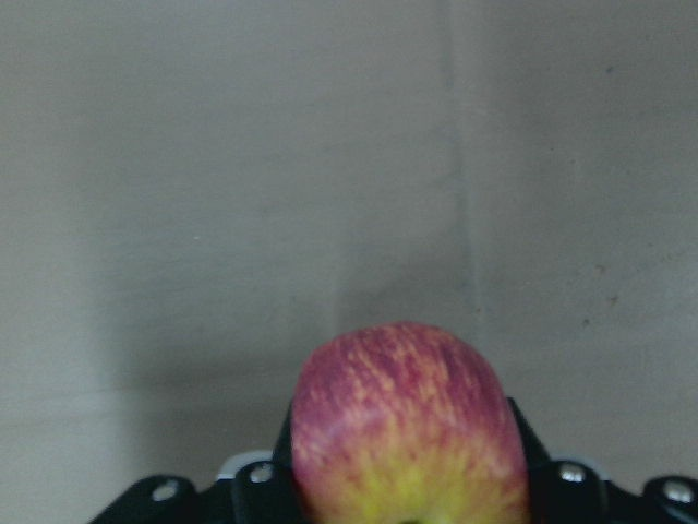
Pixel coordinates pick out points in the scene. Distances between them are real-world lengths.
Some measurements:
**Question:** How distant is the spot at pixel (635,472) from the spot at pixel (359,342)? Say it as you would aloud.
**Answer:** sixteen centimetres

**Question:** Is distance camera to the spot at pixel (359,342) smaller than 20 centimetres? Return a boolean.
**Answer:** true

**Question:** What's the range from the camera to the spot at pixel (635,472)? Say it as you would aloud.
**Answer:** twenty-one centimetres

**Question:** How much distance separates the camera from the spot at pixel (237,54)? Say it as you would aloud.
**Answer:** twenty centimetres

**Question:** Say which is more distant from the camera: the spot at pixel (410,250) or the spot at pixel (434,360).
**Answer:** the spot at pixel (410,250)

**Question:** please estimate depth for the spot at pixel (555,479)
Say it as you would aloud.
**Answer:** eleven centimetres

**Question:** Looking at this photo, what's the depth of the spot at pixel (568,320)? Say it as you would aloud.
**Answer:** twenty centimetres

